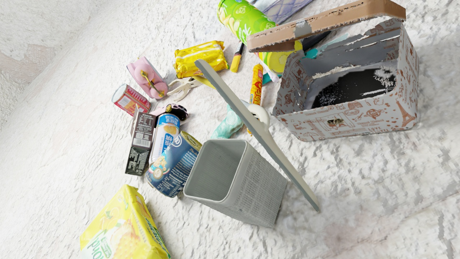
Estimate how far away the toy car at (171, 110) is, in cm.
79.8
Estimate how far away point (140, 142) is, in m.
0.745
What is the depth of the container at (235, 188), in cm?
46.9
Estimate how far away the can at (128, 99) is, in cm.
93.6
